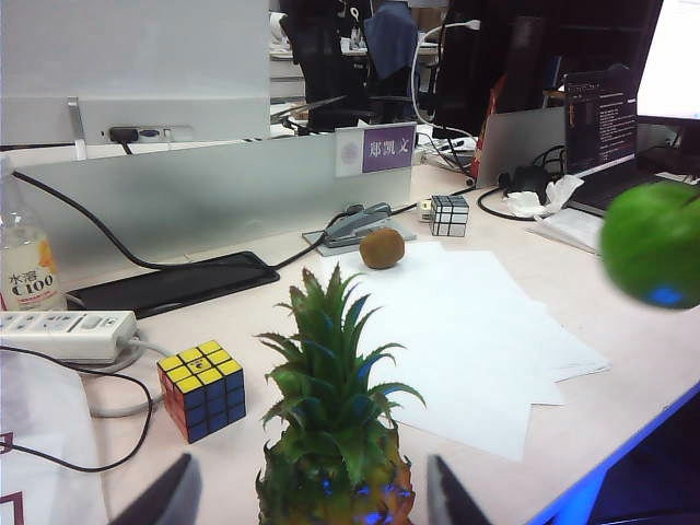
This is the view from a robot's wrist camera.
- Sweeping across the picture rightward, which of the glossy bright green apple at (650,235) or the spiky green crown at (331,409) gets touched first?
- the spiky green crown
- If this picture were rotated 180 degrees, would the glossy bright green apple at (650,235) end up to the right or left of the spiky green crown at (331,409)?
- left
